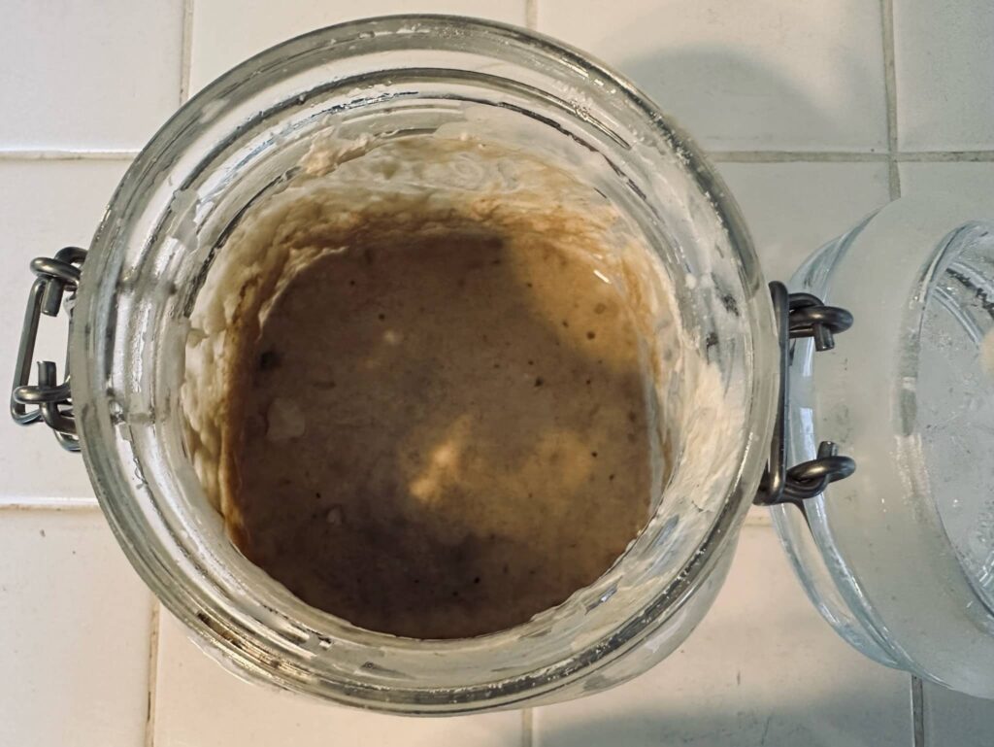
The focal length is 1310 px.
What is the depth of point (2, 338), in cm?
25.9
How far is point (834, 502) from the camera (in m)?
0.22
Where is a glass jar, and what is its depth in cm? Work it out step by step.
Location: (249, 170)
Edge pixels: (135, 160), (727, 568)
Apparent size = sqrt((727 - 135)^2 + (568 - 160)^2) = 719 px
Real size: about 11.0 cm
Distance = focal length * real size / apparent size = 1310 * 11.0 / 719 = 20.0 cm
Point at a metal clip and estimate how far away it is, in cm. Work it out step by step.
Location: (828, 452)
Edge pixels: (798, 507), (806, 294)
Apparent size = sqrt((806 - 798)^2 + (507 - 294)^2) = 213 px
Real size: about 3.3 cm
Distance = focal length * real size / apparent size = 1310 * 3.3 / 213 = 20.3 cm
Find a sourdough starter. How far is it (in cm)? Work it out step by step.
Location: (423, 388)
Edge pixels: (387, 146), (463, 634)
Apparent size = sqrt((463 - 387)^2 + (634 - 146)^2) = 494 px
Real size: about 8.8 cm
Distance = focal length * real size / apparent size = 1310 * 8.8 / 494 = 23.3 cm
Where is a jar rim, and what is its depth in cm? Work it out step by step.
Location: (126, 448)
Edge pixels: (77, 358), (773, 403)
Apparent size = sqrt((773 - 77)^2 + (403 - 358)^2) = 697 px
Real size: about 10.5 cm
Distance = focal length * real size / apparent size = 1310 * 10.5 / 697 = 19.7 cm
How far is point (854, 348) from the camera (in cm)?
21.4
